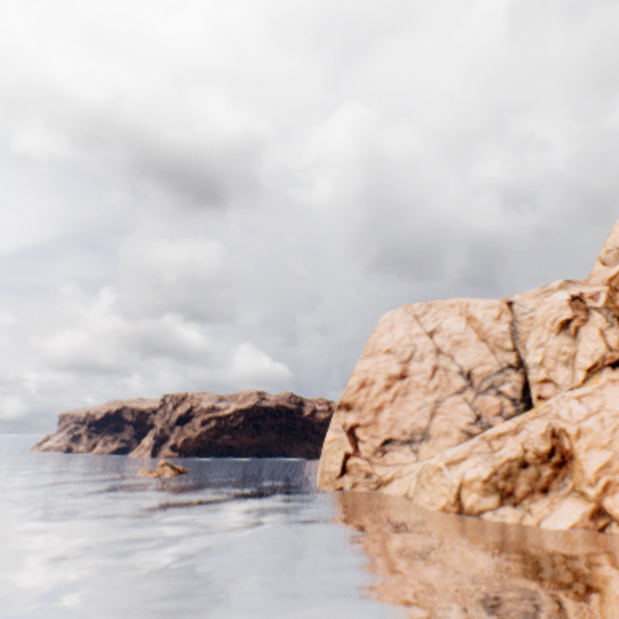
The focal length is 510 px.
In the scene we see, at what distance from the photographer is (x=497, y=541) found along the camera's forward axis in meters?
40.8

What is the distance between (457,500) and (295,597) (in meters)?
30.2

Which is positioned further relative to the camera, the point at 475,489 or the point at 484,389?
the point at 484,389

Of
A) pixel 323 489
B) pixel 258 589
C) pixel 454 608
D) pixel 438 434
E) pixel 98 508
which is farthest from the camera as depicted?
pixel 438 434

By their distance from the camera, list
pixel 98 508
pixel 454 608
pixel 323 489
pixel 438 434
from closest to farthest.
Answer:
pixel 454 608, pixel 98 508, pixel 323 489, pixel 438 434

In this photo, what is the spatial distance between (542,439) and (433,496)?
11743 millimetres

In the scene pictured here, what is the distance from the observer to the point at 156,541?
125 ft

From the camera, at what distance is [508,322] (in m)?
78.8

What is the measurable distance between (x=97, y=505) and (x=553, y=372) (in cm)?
5152

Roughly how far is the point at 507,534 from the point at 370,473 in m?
29.1

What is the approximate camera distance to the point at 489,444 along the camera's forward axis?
57.0m

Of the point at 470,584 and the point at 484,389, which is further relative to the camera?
the point at 484,389

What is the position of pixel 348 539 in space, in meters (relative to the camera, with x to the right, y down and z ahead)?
(2.38, 16.13, 40.19)

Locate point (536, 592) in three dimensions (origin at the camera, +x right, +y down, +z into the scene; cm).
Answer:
(1082, 1356, 2897)

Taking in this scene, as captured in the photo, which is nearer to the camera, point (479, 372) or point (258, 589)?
point (258, 589)

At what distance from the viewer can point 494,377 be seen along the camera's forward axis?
77407 mm

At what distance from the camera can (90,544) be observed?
36465 mm

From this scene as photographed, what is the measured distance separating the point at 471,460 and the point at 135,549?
110 feet

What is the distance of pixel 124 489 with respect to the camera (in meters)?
66.1

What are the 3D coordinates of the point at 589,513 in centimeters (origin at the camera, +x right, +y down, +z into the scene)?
(2185, 1575, 4669)

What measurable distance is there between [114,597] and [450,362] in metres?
64.4

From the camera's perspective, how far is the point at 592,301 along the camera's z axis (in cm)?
6557

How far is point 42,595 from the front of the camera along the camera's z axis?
2547 cm
